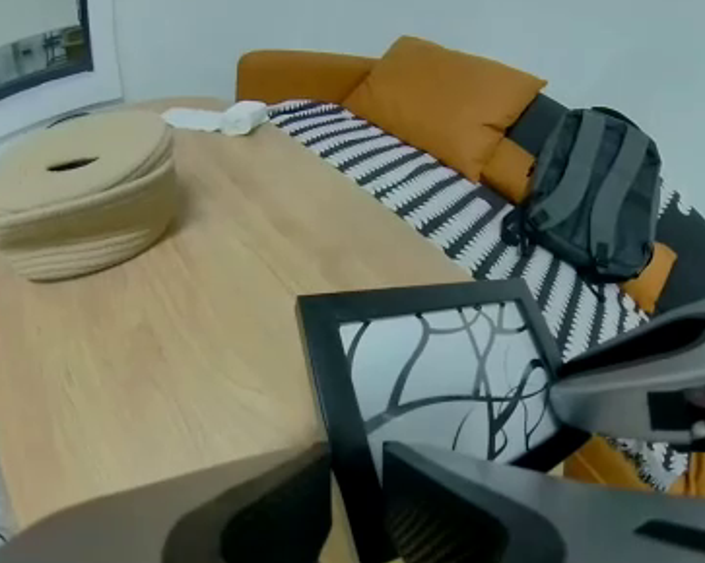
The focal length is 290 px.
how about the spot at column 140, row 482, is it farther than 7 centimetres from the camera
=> yes
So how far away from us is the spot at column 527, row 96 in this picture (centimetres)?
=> around 67.6 centimetres
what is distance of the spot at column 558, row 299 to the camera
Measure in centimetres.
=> around 48.9 centimetres
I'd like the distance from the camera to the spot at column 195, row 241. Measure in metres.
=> around 0.296 metres
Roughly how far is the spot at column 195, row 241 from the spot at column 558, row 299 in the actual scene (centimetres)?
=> around 59.7 centimetres
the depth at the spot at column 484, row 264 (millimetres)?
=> around 514 millimetres
